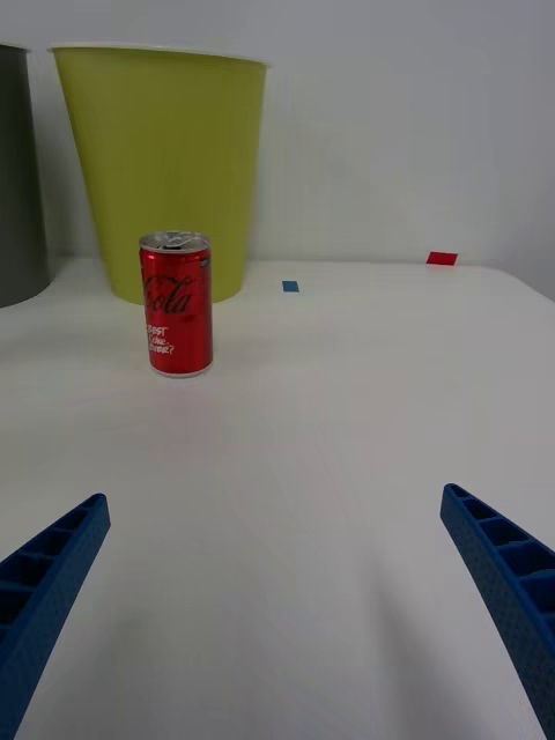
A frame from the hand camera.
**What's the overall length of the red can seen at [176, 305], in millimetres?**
It comes to about 109 mm.

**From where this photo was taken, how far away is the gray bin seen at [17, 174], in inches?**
About 17.0 in from the camera.

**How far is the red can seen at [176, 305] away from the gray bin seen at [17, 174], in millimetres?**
That's roughly 248 mm.

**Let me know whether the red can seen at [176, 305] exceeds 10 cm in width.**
no

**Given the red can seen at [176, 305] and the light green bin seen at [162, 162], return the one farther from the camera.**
The light green bin is farther.

